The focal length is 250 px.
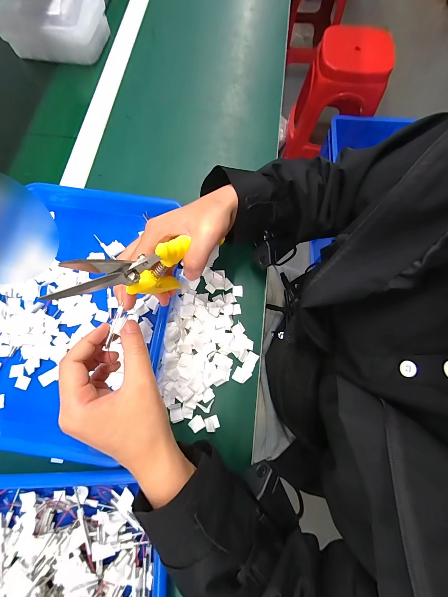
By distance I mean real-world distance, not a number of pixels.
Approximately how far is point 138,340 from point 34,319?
0.201 metres

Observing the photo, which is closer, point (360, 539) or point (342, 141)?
point (360, 539)

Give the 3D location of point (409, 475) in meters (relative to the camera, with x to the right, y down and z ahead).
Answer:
(0.105, 0.101, 0.148)

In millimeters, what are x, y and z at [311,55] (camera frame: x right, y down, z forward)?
(470, -1334, 1312)

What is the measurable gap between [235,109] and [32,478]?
1.926ft

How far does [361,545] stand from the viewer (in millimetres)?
197

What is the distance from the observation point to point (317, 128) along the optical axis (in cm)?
139.4

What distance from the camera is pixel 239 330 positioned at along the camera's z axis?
1.073ft

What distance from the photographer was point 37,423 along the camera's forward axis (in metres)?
0.287

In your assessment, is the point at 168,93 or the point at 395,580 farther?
the point at 168,93

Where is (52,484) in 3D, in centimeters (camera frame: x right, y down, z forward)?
(-17.9, 19.3, 25.7)

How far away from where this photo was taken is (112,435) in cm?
18.4

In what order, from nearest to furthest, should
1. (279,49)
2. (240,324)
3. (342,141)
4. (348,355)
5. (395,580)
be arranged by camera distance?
(395,580) < (348,355) < (240,324) < (279,49) < (342,141)

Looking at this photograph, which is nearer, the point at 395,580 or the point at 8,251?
the point at 395,580

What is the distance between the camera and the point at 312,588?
202 millimetres

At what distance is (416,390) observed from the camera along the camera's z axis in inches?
7.31

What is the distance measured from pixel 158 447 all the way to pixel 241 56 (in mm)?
645

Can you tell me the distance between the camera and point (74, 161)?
1.059 metres

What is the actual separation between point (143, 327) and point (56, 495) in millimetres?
195

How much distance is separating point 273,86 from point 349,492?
25.26 inches

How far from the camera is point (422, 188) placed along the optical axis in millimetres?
173

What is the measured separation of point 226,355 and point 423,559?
0.218 meters

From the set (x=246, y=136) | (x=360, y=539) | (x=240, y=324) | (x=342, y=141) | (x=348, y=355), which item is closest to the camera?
(x=360, y=539)
